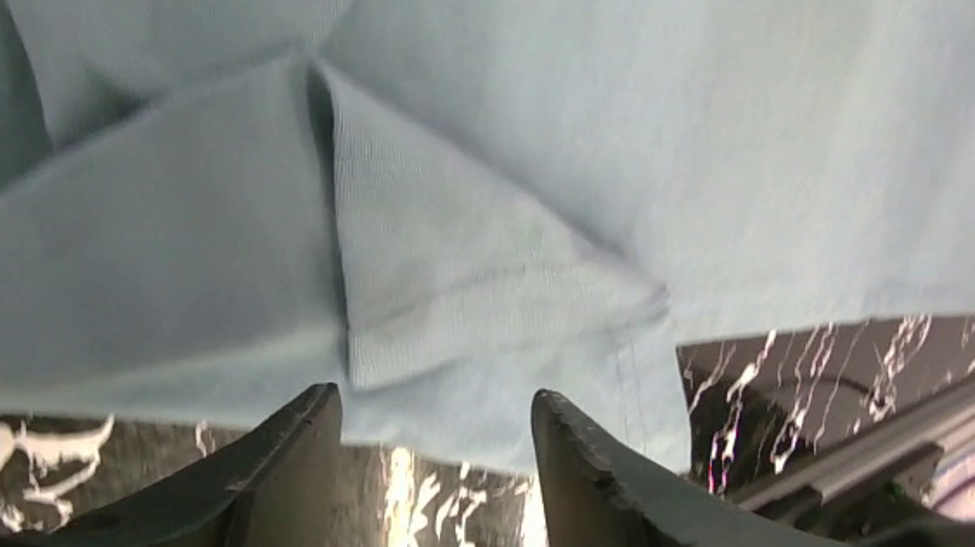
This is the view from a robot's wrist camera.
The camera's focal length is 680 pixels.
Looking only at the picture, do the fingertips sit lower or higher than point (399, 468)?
Higher.

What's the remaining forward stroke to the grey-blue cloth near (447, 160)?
Roughly 0.051 m.

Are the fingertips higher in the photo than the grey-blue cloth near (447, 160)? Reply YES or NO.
NO.

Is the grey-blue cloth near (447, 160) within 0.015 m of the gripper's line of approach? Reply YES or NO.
NO.

